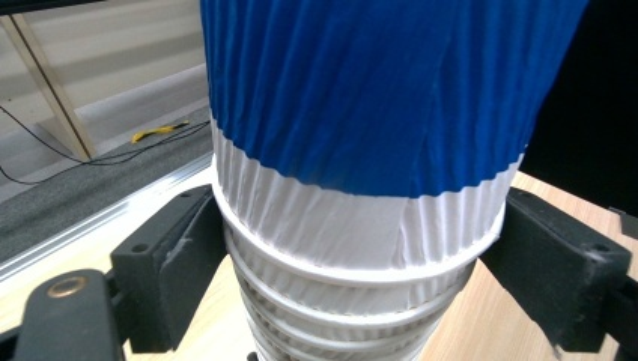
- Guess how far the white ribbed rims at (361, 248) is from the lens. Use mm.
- It's 57 mm away.
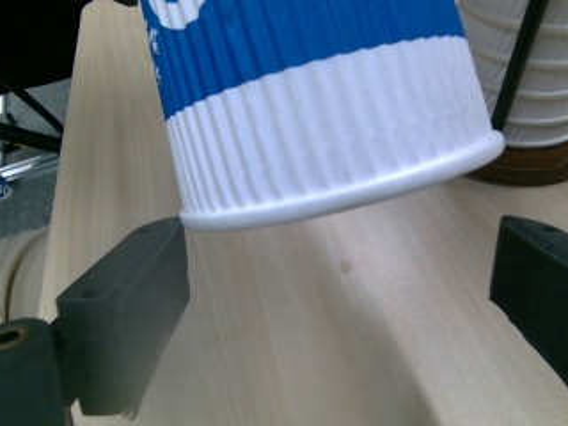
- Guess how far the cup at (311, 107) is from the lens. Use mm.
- It's 60 mm away.
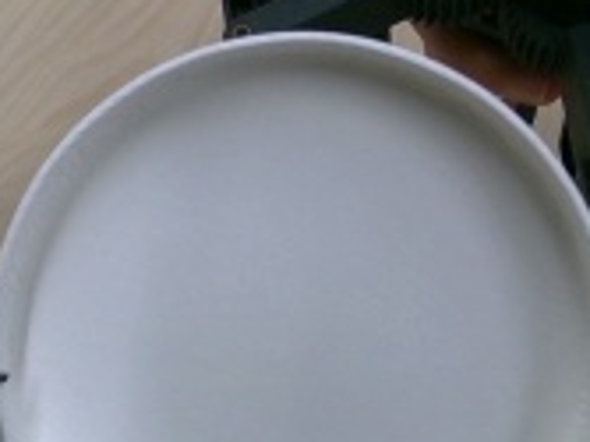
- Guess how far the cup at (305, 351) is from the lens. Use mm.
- It's 76 mm away.
